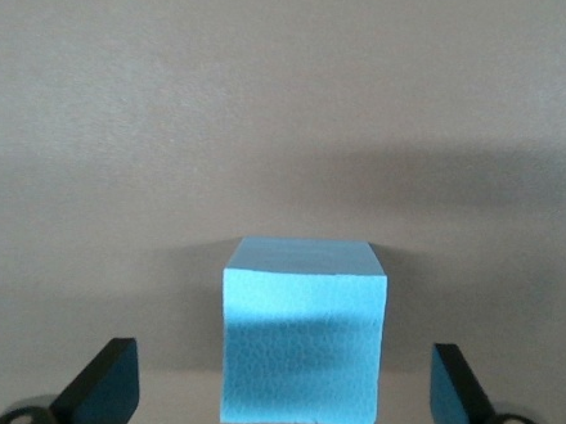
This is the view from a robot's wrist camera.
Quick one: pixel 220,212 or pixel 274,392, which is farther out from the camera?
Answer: pixel 220,212
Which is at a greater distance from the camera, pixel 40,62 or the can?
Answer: no can visible
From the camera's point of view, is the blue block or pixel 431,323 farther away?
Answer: pixel 431,323
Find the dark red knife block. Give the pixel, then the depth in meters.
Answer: no dark red knife block in this image
